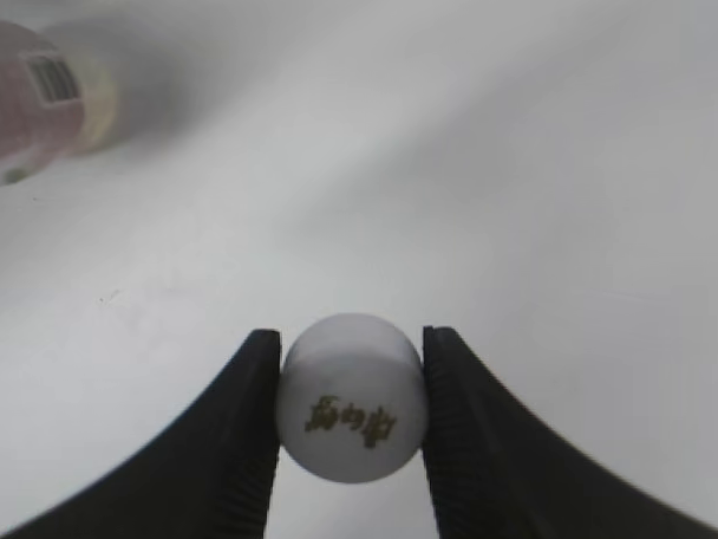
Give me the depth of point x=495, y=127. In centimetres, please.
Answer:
29.6 cm
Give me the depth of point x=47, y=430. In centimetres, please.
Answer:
30.0 cm
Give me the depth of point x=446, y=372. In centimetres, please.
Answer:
9.7 cm
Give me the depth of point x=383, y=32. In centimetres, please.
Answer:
28.7 cm
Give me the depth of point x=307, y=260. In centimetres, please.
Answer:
29.7 cm
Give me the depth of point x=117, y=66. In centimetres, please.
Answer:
28.0 cm
